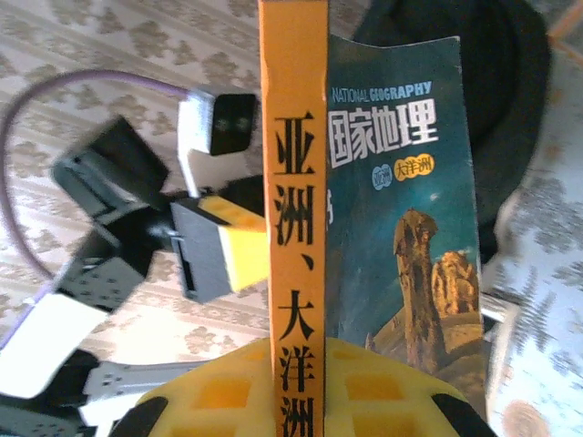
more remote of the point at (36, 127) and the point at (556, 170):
The point at (36, 127)
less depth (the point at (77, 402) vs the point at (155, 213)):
The point at (155, 213)
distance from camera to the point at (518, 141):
286 millimeters
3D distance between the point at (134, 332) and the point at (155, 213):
556 millimeters
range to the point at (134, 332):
736 millimeters
